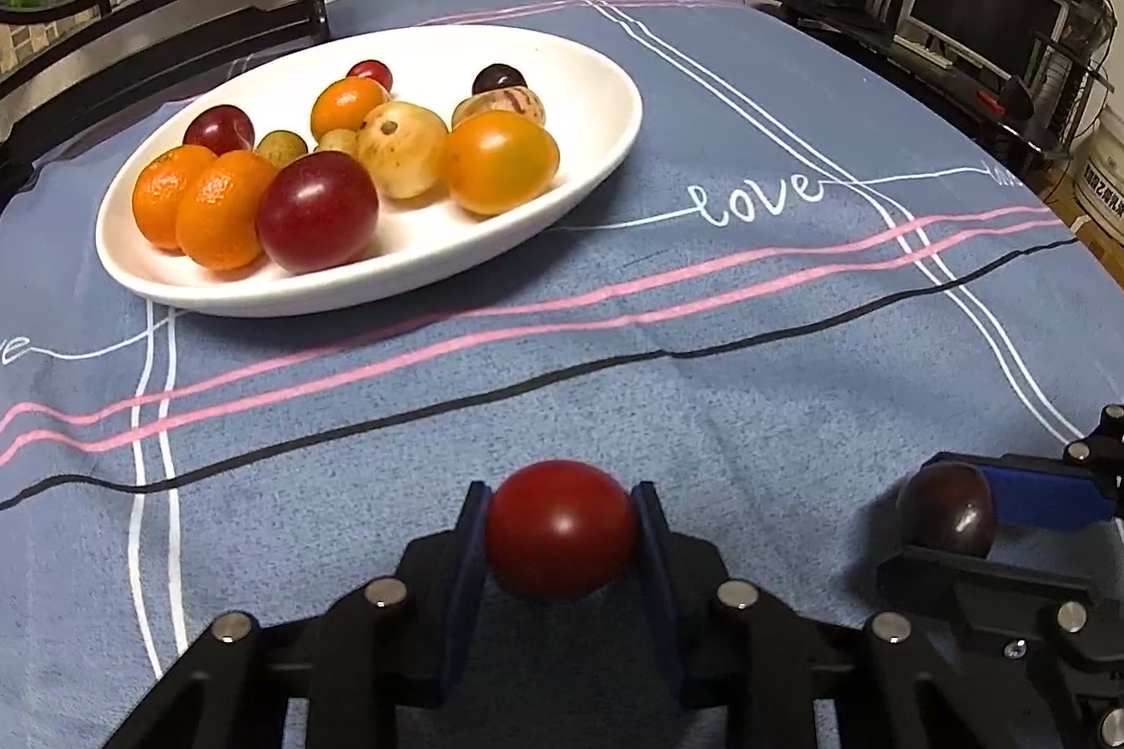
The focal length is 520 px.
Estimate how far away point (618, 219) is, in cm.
19.6
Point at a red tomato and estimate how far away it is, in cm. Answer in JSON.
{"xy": [561, 529], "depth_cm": 9.9}
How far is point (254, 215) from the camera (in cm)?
15.0
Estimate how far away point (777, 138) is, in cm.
24.4
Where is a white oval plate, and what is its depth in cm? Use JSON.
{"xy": [594, 108], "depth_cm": 22.2}
